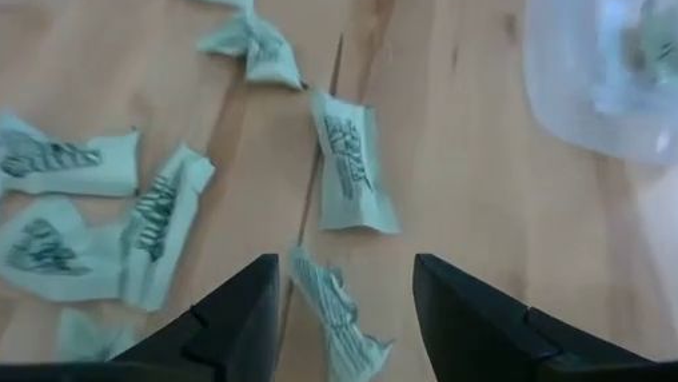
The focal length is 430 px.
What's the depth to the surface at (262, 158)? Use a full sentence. The surface at (262, 158) appears at a camera distance of 17.4 cm.
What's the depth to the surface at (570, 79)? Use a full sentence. The surface at (570, 79) appears at a camera distance of 21.0 cm.
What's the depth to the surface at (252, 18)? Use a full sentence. The surface at (252, 18) appears at a camera distance of 20.7 cm.
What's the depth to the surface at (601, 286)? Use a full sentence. The surface at (601, 286) appears at a camera distance of 16.8 cm.
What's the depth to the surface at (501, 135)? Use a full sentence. The surface at (501, 135) appears at a camera distance of 19.4 cm.
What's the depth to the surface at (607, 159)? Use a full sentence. The surface at (607, 159) appears at a camera distance of 19.5 cm.
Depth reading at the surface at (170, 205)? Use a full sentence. The range from the camera to the surface at (170, 205) is 15.4 cm.
